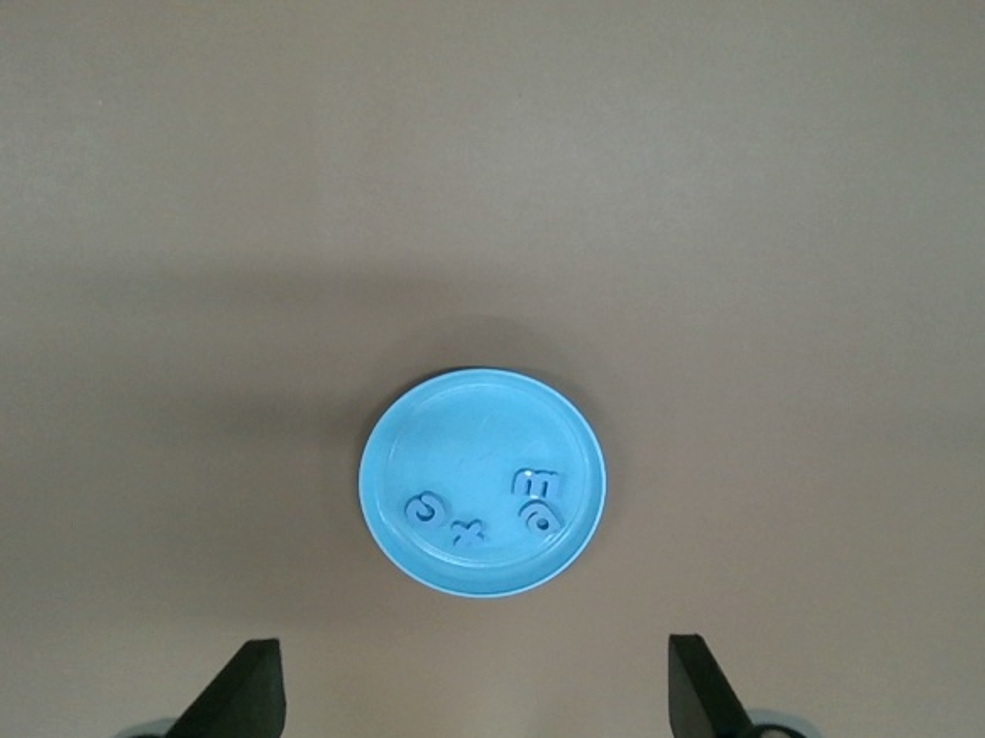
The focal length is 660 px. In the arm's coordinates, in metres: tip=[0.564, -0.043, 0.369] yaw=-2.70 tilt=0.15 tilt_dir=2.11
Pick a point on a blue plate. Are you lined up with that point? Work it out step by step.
Blue plate: pixel (483, 466)
Where the gripper would land: (492, 368)
Error right in the image ≈ -0.009 m
Error up in the image ≈ -0.087 m
Image right, in the arm's axes = (cos(yaw), sin(yaw)) = (cos(-2.70), sin(-2.70)) = (-0.904, -0.427)
Image up, in the arm's axes = (-sin(yaw), cos(yaw)) = (0.427, -0.904)
Move = error right × image right + error up × image up = -0.009 × (-0.904, -0.427) + (-0.087) × (0.427, -0.904) = (-0.029, 0.082) m
Goal = tip + move = (0.564, -0.043) + (-0.029, 0.082) = (0.535, 0.039) m
Distance to move = √((-0.029)² + 0.082²) = 0.087 m
Lined up (within 0.02 m)? 0.087 ≥ 0.02, so no
